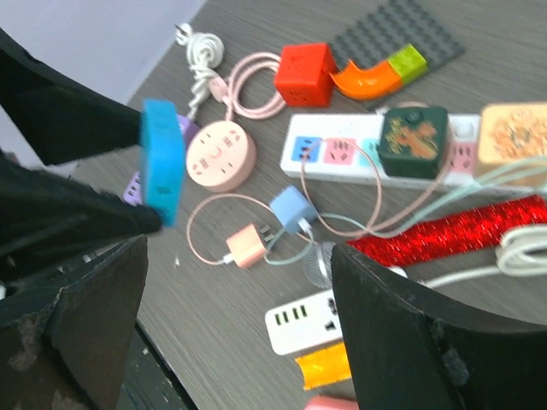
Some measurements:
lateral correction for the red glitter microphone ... right
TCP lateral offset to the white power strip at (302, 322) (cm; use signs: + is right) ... +6
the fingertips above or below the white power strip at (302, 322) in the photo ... above
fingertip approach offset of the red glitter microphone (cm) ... 12
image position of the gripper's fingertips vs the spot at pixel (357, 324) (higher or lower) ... higher
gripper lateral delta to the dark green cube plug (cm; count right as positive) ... +16
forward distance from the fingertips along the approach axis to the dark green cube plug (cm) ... 18
